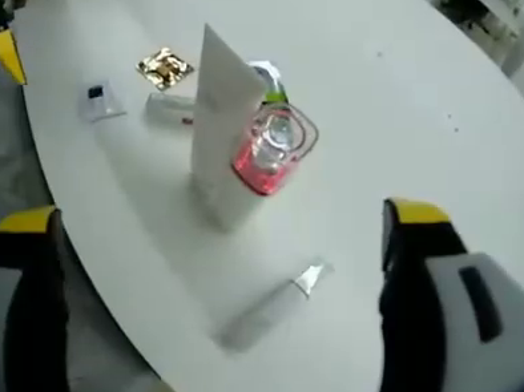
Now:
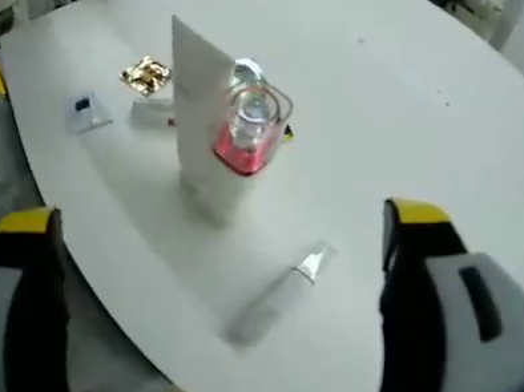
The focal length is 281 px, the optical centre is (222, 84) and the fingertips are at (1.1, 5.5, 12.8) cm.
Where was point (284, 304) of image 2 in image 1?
[278, 315]
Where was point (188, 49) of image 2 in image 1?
[218, 61]
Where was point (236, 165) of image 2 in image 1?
[252, 183]
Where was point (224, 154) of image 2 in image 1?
[241, 170]
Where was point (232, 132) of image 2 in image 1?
[253, 150]
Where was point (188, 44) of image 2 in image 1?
[218, 56]
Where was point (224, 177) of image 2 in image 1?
[237, 190]
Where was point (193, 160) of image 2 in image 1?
[207, 167]
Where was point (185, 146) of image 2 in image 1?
[202, 154]
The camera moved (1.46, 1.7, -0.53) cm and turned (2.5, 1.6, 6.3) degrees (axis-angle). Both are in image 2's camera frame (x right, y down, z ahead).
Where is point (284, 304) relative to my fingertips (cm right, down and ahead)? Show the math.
Match in image 1: (278, 315)
Lens distortion: too large to triangulate
Depth by eye ≈ 17.5 cm
Right of the camera ≈ 5.2 cm
Down from the camera ≈ 18.4 cm
From the fingertips = (right, down, depth) - fingertips = (5.2, 18.4, 17.5) - (1.1, 5.5, 12.8) = (4.1, 12.9, 4.7) cm
Between the fingers? no
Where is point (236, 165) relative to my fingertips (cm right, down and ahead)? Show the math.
Match in image 1: (252, 183)
Lens distortion: too large to triangulate
Depth by eye ≈ 17.5 cm
Right of the camera ≈ 0.9 cm
Down from the camera ≈ 5.2 cm
From the fingertips = (right, down, depth) - fingertips = (0.9, 5.2, 17.5) - (1.1, 5.5, 12.8) = (-0.2, -0.3, 4.7) cm
Between the fingers? no
